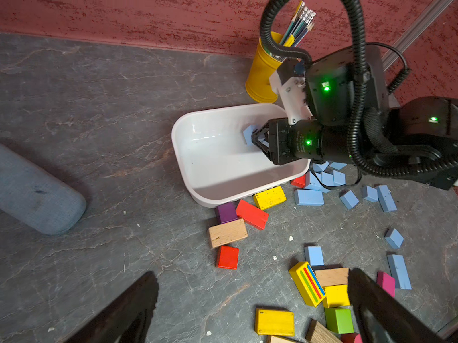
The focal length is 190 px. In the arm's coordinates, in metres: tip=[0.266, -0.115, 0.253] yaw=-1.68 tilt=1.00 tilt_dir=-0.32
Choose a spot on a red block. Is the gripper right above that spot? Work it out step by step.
Red block: pixel (227, 255)
Going straight down, the gripper lands at: (206, 280)
Gap right in the picture ≈ 0.026 m
Gap up in the picture ≈ 0.032 m
Picture right, in the arm's axes = (cos(yaw), sin(yaw)) = (cos(-1.68), sin(-1.68)) = (-0.109, -0.994)
Picture up, in the arm's axes = (-sin(yaw), cos(yaw)) = (0.994, -0.109)
Move = gap right × picture right + gap up × picture up = 0.026 × (-0.109, -0.994) + 0.032 × (0.994, -0.109) = (0.029, -0.029) m
New position = tip + move = (0.266, -0.115) + (0.029, -0.029) = (0.295, -0.144) m
Length of the move = √(0.029² + (-0.029)²) = 0.041 m
Lined up (within 0.02 m)? 0.041 ≥ 0.02, so no
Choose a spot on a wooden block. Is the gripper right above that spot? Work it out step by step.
Wooden block: pixel (231, 231)
Going straight down, the gripper lands at: (206, 280)
Gap right in the picture ≈ 0.030 m
Gap up in the picture ≈ 0.066 m
Picture right, in the arm's axes = (cos(yaw), sin(yaw)) = (cos(-1.68), sin(-1.68)) = (-0.109, -0.994)
Picture up, in the arm's axes = (-sin(yaw), cos(yaw)) = (0.994, -0.109)
Move = gap right × picture right + gap up × picture up = 0.030 × (-0.109, -0.994) + 0.066 × (0.994, -0.109) = (0.062, -0.037) m
New position = tip + move = (0.266, -0.115) + (0.062, -0.037) = (0.328, -0.152) m
Length of the move = √(0.062² + (-0.037)²) = 0.072 m
Lined up (within 0.02 m)? 0.072 ≥ 0.02, so no
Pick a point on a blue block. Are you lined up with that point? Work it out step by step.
Blue block: pixel (399, 272)
Going straight down, the gripper lands at: (206, 280)
Gap right in the picture ≈ 0.384 m
Gap up in the picture ≈ 0.011 m
Picture right, in the arm's axes = (cos(yaw), sin(yaw)) = (cos(-1.68), sin(-1.68)) = (-0.109, -0.994)
Picture up, in the arm's axes = (-sin(yaw), cos(yaw)) = (0.994, -0.109)
Move = gap right × picture right + gap up × picture up = 0.384 × (-0.109, -0.994) + 0.011 × (0.994, -0.109) = (-0.031, -0.383) m
New position = tip + move = (0.266, -0.115) + (-0.031, -0.383) = (0.235, -0.498) m
Length of the move = √((-0.031)² + (-0.383)²) = 0.384 m
Lined up (within 0.02 m)? 0.384 ≥ 0.02, so no
